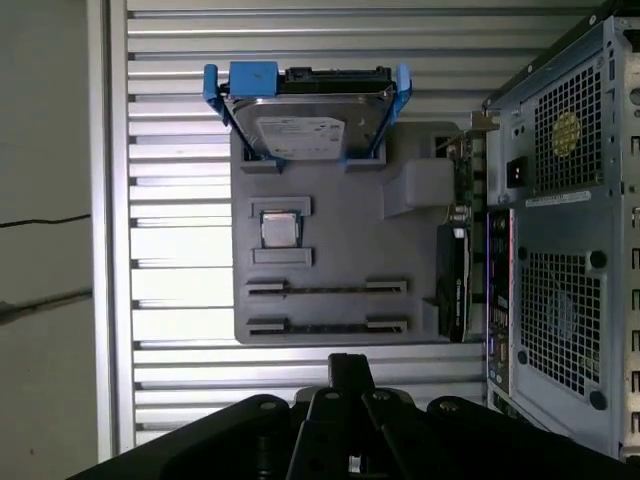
Nearer to camera: the computer case located at (560, 200), or the gray holder located at (340, 241)? Tell me briefly.
The computer case, by the look of it.
The ram located at (328, 289): less than 40 in from camera? Reply YES or NO.
YES
Camera distance of the point at (518, 99)? Answer in a sentence.
It's about 13.1 in away.
